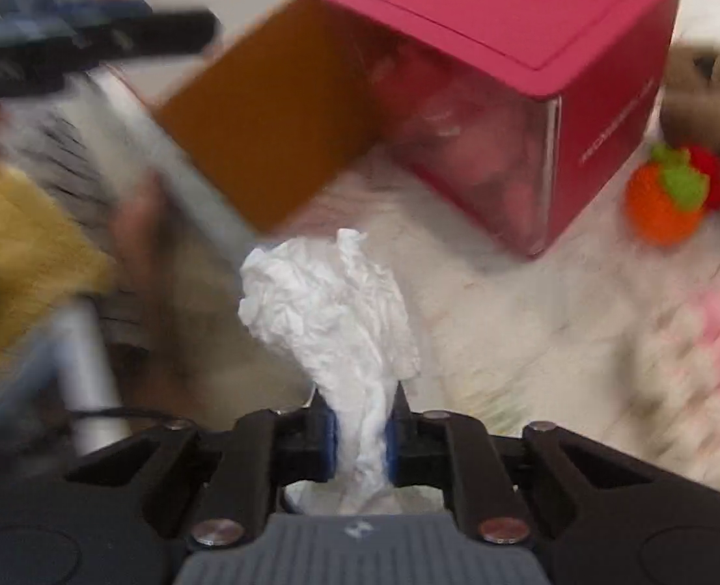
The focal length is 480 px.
1. Work out how far the point at (x=659, y=244) is from the camera's viewpoint. Give it in cm.
26.3 cm
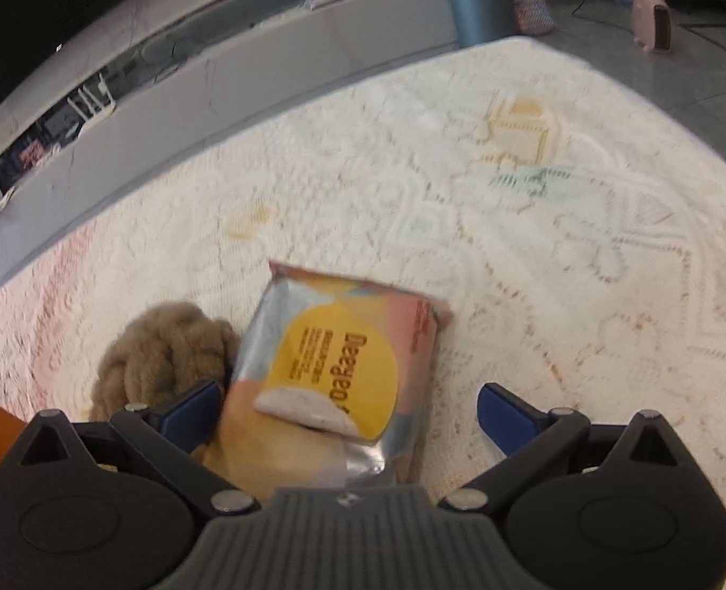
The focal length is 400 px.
2. Work out how far the point at (x=352, y=200) is from the camera's viewpoint. Give it in cm.
24.3 cm
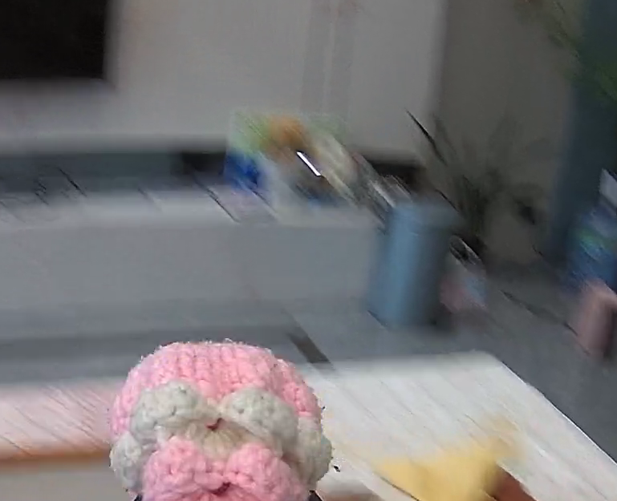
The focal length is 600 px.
3. Work out how far the point at (x=475, y=62) is from the camera's viewpoint. Give it in cm.
220.2 cm
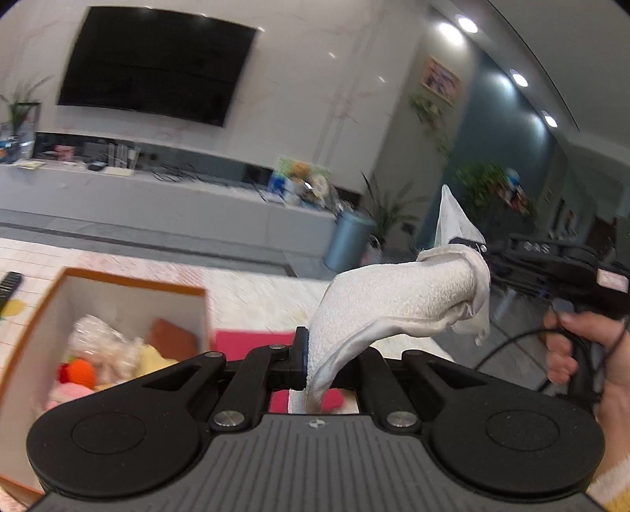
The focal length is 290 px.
4. Work out how far the point at (x=127, y=116) is from the camera's viewpoint. Give it in cm.
136.6 cm
